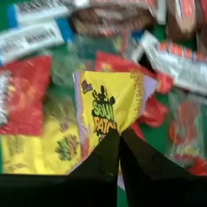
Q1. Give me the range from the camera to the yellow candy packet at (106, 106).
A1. 111 millimeters

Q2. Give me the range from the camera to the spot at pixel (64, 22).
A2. 209 millimeters

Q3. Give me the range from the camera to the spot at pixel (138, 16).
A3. 188 millimeters

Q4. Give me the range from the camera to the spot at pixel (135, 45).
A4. 189 millimeters

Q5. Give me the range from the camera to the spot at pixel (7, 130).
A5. 179 millimeters

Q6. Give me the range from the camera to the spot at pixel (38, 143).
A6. 169 millimeters

